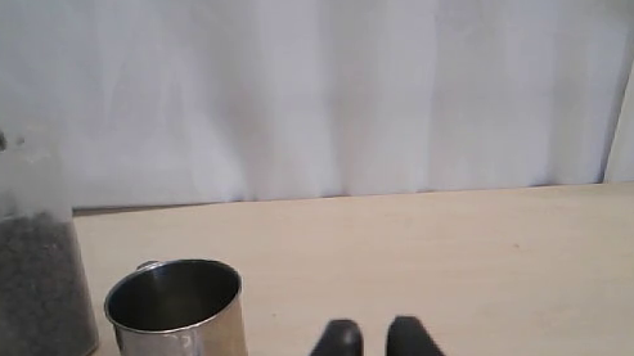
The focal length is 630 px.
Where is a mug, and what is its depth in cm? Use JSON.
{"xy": [175, 312], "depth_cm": 44.1}
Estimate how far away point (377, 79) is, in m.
0.668
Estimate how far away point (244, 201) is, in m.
0.722
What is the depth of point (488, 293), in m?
0.541
